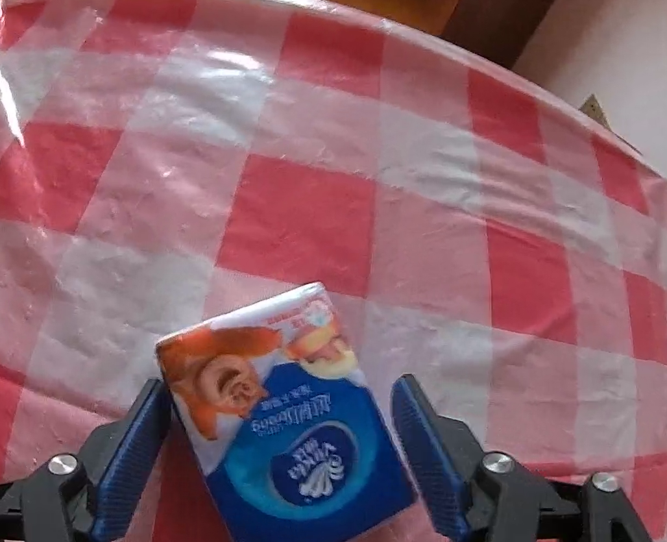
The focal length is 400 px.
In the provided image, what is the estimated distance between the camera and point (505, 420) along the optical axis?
14.3 cm

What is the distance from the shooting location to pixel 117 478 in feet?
0.22

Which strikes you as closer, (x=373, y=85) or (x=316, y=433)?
(x=316, y=433)

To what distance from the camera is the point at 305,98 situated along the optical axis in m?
0.18

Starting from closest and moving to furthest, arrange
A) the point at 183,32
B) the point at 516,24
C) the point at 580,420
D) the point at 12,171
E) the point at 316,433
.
1. the point at 316,433
2. the point at 12,171
3. the point at 580,420
4. the point at 183,32
5. the point at 516,24

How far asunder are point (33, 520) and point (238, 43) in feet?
0.73

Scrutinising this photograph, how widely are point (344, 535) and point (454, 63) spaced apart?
251mm

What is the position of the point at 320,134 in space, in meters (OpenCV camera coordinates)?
(-0.005, -0.062, 0.174)

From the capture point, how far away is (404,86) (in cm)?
20.3

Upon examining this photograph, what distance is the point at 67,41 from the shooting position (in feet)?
0.53

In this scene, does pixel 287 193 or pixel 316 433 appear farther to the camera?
pixel 287 193

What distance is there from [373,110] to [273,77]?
0.173ft

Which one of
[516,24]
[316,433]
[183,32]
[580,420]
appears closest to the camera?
[316,433]

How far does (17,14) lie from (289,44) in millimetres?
195

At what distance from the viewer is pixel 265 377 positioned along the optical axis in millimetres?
101

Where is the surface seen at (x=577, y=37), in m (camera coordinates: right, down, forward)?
(0.760, -0.694, 0.879)

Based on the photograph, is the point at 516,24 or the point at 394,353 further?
the point at 516,24

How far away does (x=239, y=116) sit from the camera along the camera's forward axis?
0.548 ft

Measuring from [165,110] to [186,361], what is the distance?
0.12 meters

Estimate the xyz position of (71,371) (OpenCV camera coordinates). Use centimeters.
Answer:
(-8.6, 3.4, 10.9)

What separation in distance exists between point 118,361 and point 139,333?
0.01m

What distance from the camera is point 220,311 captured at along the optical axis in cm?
13.1

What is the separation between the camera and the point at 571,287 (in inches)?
7.12
